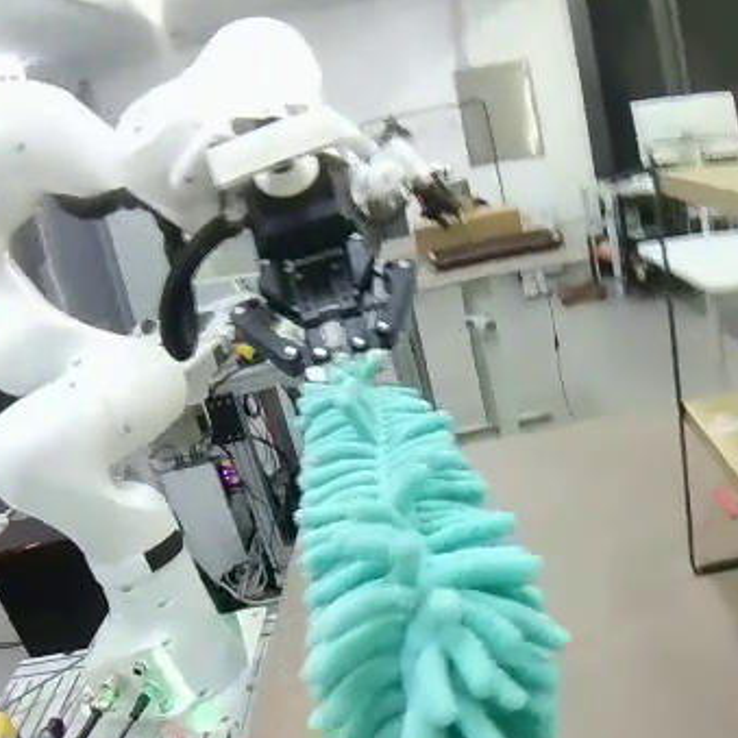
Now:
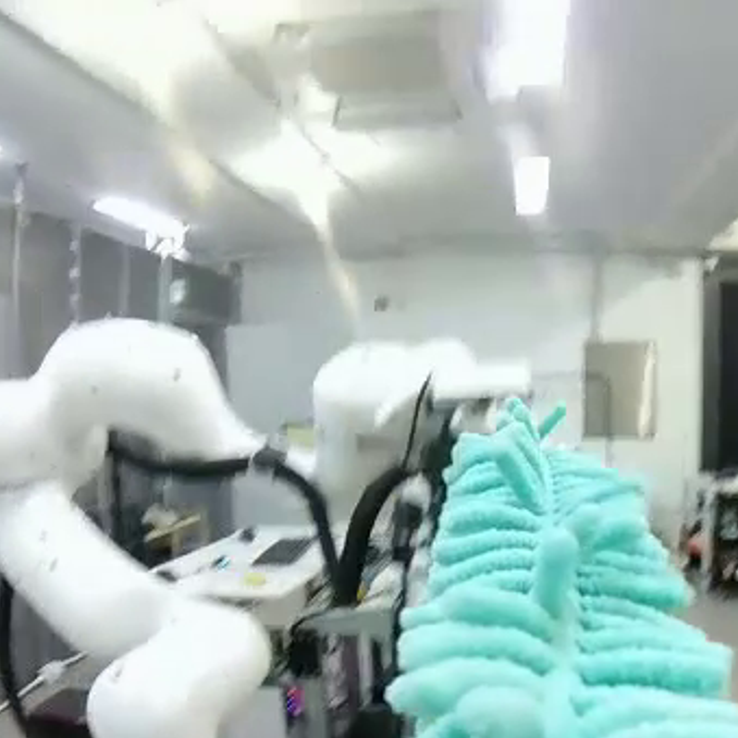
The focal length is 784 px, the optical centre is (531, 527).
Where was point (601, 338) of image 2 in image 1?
[471, 64]
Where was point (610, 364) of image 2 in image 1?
[484, 89]
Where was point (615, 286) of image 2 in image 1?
[475, 12]
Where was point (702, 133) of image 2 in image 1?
out of view
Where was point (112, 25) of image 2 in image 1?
out of view
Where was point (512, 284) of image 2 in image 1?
[370, 30]
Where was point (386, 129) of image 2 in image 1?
out of view
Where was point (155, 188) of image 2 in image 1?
out of view
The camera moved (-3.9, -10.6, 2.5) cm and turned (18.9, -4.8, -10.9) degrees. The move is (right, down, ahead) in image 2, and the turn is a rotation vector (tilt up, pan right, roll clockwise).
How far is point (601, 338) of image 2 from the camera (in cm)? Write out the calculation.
Match in image 1: (471, 64)
Lens distortion: too large to triangulate
Estimated depth ≈ 608.2 cm
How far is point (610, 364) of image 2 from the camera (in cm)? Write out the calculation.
Match in image 1: (484, 89)
Lens distortion: too large to triangulate
Estimated depth ≈ 611.5 cm
